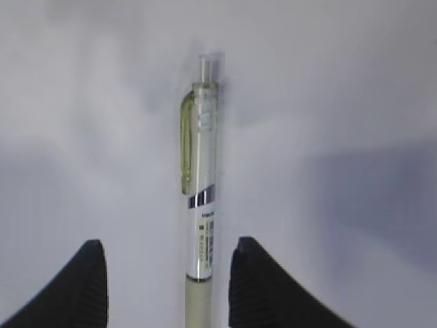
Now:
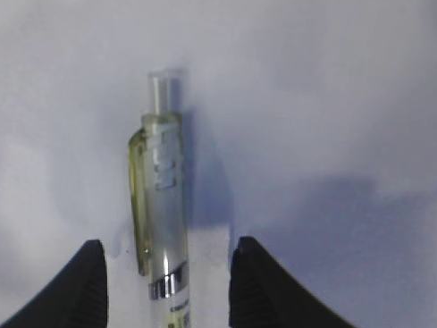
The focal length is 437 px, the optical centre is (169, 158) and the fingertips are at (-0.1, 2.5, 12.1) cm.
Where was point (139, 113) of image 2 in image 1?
[191, 81]
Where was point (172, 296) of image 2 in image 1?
[203, 206]
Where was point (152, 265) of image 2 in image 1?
[191, 186]
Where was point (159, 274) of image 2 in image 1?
[195, 192]
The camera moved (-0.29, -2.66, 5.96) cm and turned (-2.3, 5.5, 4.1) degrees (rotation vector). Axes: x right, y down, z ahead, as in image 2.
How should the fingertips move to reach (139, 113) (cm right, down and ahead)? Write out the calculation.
In image 1: (191, 81)
Lens distortion: small
Without the rotation = (191, 81) rotated by (2.3, -5.5, -4.1) degrees = (143, 63)
Disparity in y = 63 - 113 = -50 px
Pixels from centre = 63 - 158 = -95 px
Depth = (focal length * move down - pixels from centre * move ahead) / disparity = (437 * (-2.66) - (-95) * 5.96) / (-50) = (-1162.42 - (-566.2)) / (-50) = -596.22 / (-50) = 11.9 cm
Right of the camera = (x - centre x) * depth / focal length = (139 - 169) * 11.9 / 437 = -0.8 cm
Down from the camera = (y - centre y) * depth / focal length = (113 - 158) * 11.9 / 437 = -1.2 cm
Offset = (right, down, depth) - fingertips = (-0.8, -1.2, 11.9) - (-0.1, 2.5, 12.1) = (-0.7, -3.7, -0.2) cm
Between the fingers? no
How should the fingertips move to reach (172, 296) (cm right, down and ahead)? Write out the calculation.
In image 1: (203, 206)
Lens distortion: small
Without the rotation = (203, 206) rotated by (2.3, -5.5, -4.1) degrees = (164, 187)
Disparity in y = 187 - 296 = -109 px
Pixels from centre = 187 - 158 = 29 px
Depth = (focal length * move down - pixels from centre * move ahead) / disparity = (437 * (-2.66) - 29 * 5.96) / (-109) = (-1162.42 - 172.84) / (-109) = -1335.26 / (-109) = 12.3 cm
Right of the camera = (x - centre x) * depth / focal length = (172 - 169) * 12.3 / 437 = 0.1 cm
Down from the camera = (y - centre y) * depth / focal length = (296 - 158) * 12.3 / 437 = 3.9 cm
Offset = (right, down, depth) - fingertips = (0.1, 3.9, 12.3) - (-0.1, 2.5, 12.1) = (0.2, 1.4, 0.2) cm
Between the fingers? maybe
